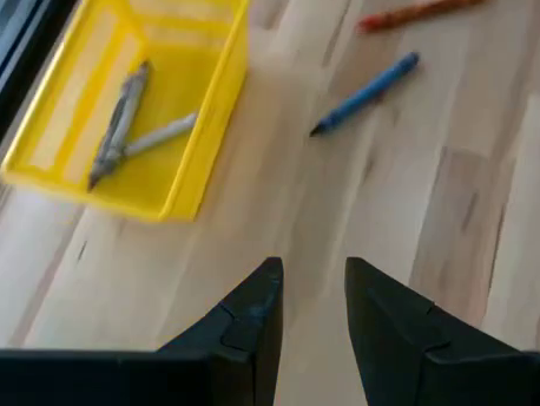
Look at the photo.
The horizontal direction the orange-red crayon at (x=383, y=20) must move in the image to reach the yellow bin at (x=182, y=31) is left.
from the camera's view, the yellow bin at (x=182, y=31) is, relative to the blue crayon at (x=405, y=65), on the left.
